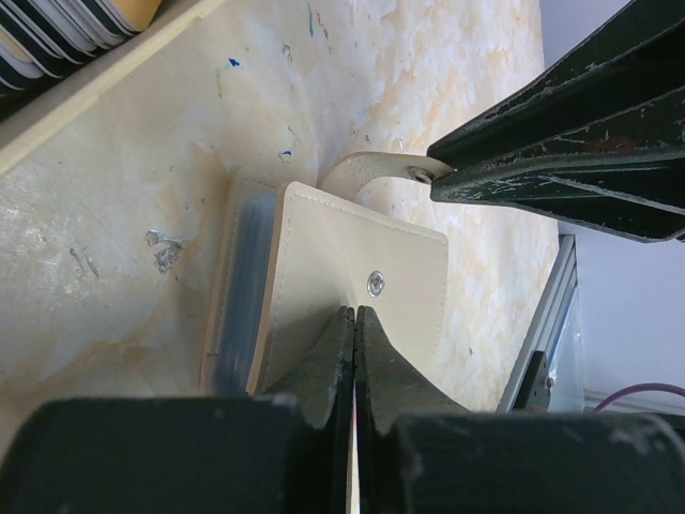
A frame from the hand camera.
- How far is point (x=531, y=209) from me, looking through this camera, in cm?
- Approx. 15.9 centimeters
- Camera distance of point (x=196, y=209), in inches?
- Approx. 5.3 inches
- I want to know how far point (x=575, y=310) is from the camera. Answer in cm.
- Approx. 62.8 centimeters
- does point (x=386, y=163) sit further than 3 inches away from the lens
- Yes
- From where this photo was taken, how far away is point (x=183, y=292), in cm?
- Approx. 13.2 centimeters
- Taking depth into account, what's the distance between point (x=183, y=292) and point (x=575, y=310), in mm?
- Approx. 620 millimeters
